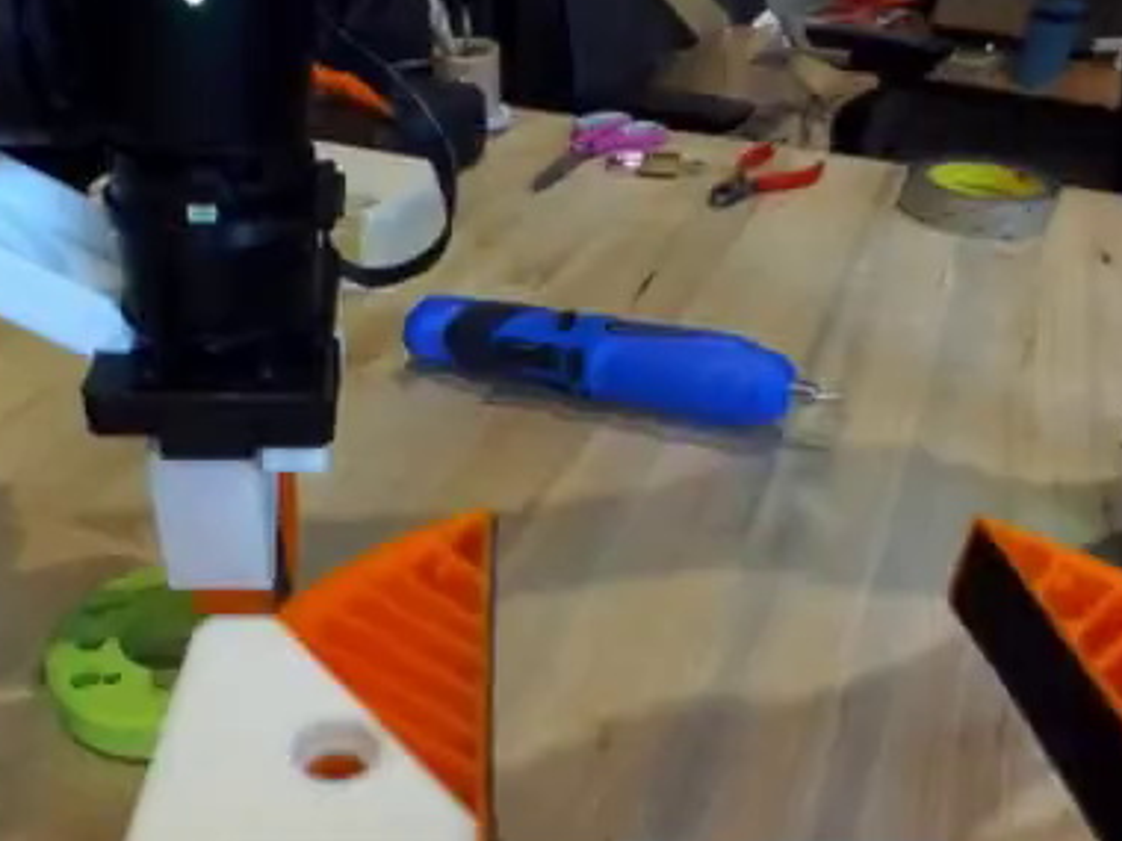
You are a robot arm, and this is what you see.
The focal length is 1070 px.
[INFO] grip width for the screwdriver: 4 centimetres
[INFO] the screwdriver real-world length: 23 centimetres
